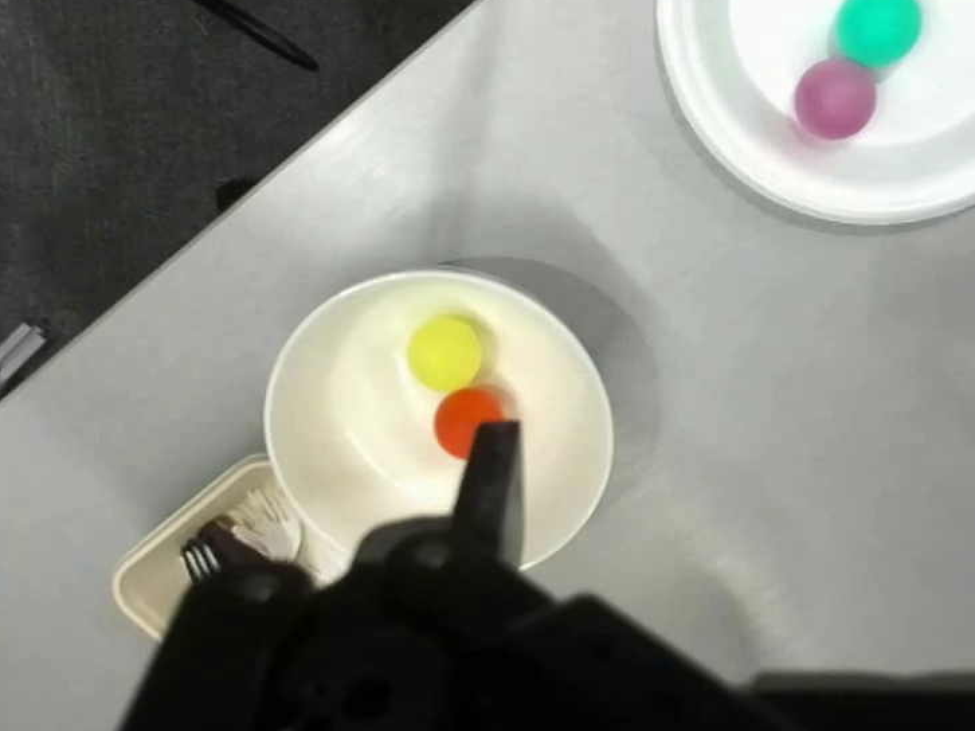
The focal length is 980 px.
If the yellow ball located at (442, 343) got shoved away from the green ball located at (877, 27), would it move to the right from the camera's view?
No.
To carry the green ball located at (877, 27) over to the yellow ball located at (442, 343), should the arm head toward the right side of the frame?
No.
